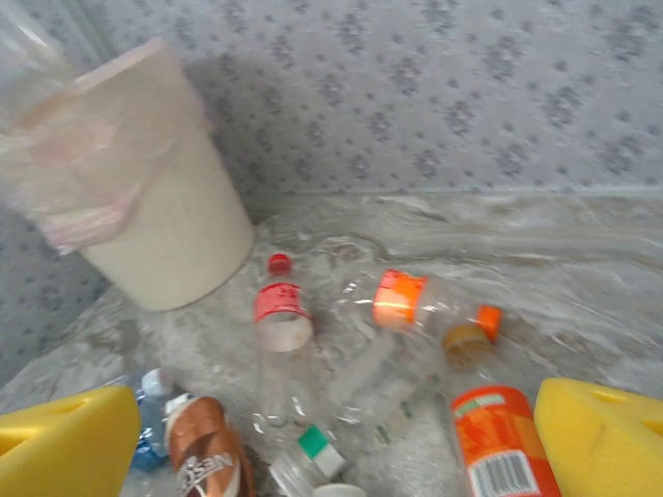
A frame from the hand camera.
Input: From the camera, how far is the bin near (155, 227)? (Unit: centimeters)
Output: It's roughly 47.9 cm from the lens.
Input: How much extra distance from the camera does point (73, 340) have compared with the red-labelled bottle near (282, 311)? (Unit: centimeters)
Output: Just about 21.0 cm.
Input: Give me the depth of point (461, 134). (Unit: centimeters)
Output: It's about 52.9 cm away.
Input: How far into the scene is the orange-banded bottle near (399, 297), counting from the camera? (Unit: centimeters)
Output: The orange-banded bottle near (399, 297) sits about 38.4 cm away.
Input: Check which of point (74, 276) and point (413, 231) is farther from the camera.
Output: The farther one is point (74, 276).
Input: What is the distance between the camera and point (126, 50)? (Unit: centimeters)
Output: Estimated at 72.6 cm.
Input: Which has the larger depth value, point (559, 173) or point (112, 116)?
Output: point (559, 173)
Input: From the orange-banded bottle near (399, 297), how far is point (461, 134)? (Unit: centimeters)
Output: I'd say 26.6 cm.
